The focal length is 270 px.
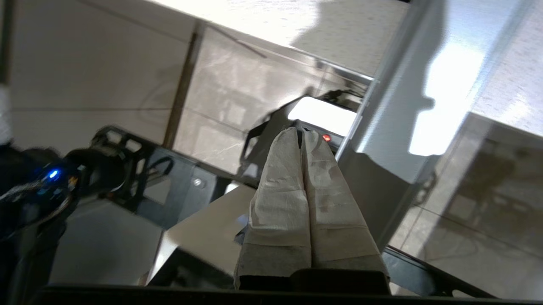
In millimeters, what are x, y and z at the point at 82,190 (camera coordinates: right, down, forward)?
(-287, 55, 412)

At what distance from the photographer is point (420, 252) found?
3.809 ft

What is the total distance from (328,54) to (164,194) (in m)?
0.370

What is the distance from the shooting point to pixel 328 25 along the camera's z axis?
365 millimetres

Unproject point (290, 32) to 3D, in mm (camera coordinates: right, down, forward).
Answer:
(26, -170, 380)

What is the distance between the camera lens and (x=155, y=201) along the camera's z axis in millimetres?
513

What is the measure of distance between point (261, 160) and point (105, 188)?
0.623 meters

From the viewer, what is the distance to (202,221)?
1.008ft

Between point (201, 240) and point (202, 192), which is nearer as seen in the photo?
point (201, 240)

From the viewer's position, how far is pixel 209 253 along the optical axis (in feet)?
0.847

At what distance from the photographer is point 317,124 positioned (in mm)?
967

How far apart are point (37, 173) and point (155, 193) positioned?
182mm

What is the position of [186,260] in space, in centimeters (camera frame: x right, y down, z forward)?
(-7.7, 9.6, 24.6)

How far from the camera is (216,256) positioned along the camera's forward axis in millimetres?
258

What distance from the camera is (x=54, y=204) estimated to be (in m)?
0.370

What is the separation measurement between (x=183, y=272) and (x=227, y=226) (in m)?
0.083

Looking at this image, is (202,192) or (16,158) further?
(202,192)

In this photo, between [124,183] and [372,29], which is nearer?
[372,29]

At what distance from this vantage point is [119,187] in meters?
0.512

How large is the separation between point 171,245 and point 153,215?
0.983 feet

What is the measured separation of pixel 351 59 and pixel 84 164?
419 millimetres
